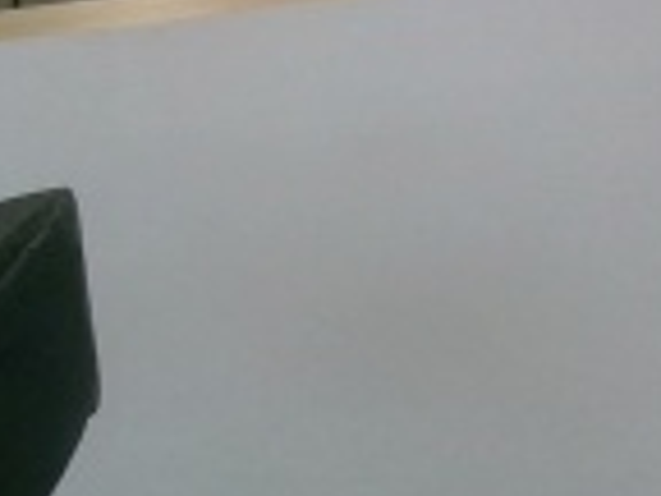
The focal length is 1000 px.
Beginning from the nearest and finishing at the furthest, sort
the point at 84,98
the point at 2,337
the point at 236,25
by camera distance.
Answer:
the point at 2,337
the point at 84,98
the point at 236,25

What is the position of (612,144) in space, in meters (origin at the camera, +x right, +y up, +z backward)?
(0.096, 0.035, -0.330)

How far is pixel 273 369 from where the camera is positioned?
0.800 ft

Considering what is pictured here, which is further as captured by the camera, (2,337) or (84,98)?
(84,98)

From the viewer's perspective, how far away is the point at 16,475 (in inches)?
3.27

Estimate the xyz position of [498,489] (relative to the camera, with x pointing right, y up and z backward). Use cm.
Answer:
(3.5, -5.0, -21.0)

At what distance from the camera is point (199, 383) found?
0.24 metres

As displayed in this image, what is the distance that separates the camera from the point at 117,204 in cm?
30.7

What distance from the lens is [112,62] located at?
386 mm

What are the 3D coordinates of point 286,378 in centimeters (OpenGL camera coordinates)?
(-0.9, -3.0, -24.1)

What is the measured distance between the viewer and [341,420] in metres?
0.23

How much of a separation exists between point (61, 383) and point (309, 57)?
312mm

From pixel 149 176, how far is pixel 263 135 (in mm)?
42

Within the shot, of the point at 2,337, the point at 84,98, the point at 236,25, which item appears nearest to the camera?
the point at 2,337

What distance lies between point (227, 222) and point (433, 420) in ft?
0.32

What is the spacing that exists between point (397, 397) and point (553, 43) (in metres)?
0.22

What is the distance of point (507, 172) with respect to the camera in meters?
0.32

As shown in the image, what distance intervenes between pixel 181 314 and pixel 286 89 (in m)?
0.13

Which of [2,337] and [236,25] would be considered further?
[236,25]

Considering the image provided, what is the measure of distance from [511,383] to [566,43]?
0.683ft

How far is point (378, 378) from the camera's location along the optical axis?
24.0 centimetres

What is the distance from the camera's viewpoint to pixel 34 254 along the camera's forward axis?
8.6 centimetres
